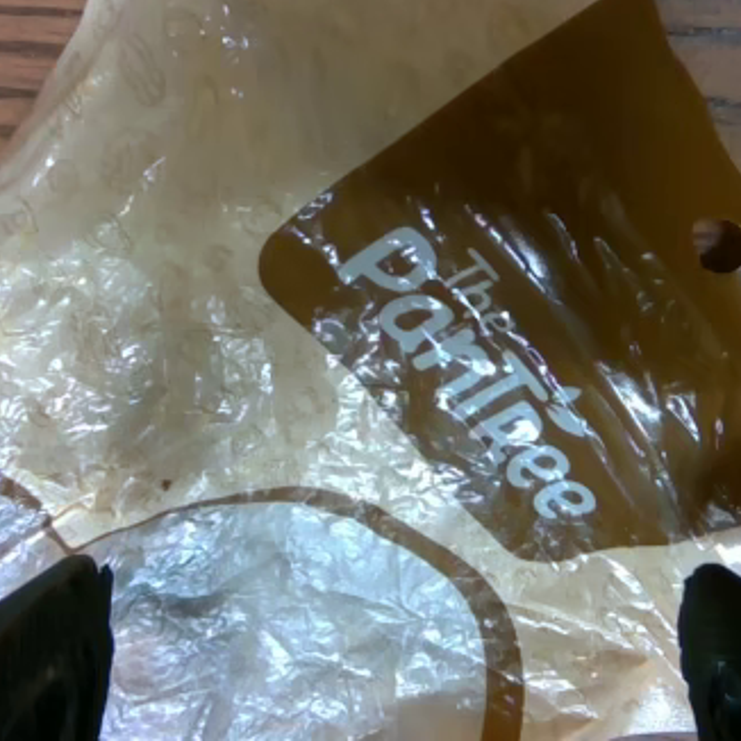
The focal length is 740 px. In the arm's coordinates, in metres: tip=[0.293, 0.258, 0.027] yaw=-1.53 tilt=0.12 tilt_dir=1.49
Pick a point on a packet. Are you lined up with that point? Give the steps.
Packet: pixel (321, 351)
Spot straight below the gripper: (429, 503)
Gap right in the image ≈ -0.017 m
Gap up in the image ≈ 0.024 m
Image right, in the arm's axes = (cos(yaw), sin(yaw)) = (cos(-1.53), sin(-1.53)) = (0.041, -0.999)
Image up, in the arm's axes = (-sin(yaw), cos(yaw)) = (0.999, 0.041)
Move = gap right × image right + gap up × image up = -0.017 × (0.041, -0.999) + 0.024 × (0.999, 0.041) = (0.023, 0.018) m
Target = tip + move = (0.293, 0.258) + (0.023, 0.018) = (0.316, 0.276) m
Distance to move = √(0.023² + 0.018²) = 0.029 m
Lined up (within 0.02 m)? 0.029 ≥ 0.02, so no
